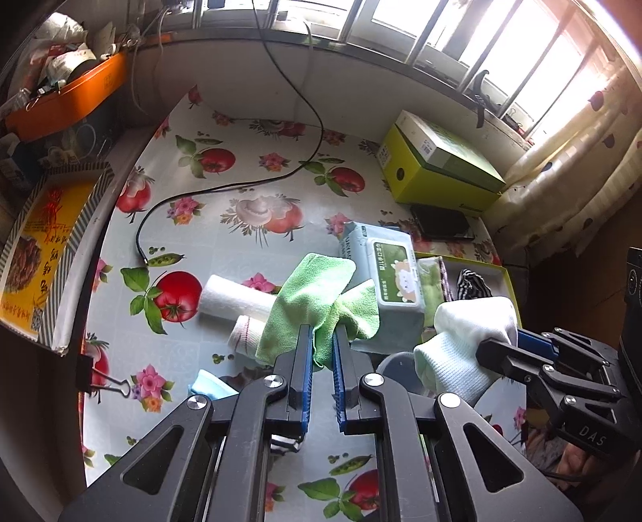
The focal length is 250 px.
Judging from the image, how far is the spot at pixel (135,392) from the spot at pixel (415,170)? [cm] 52.9
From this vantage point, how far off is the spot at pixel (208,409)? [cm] 6.3
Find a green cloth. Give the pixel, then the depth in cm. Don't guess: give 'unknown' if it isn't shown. (309,297), 12.5 cm
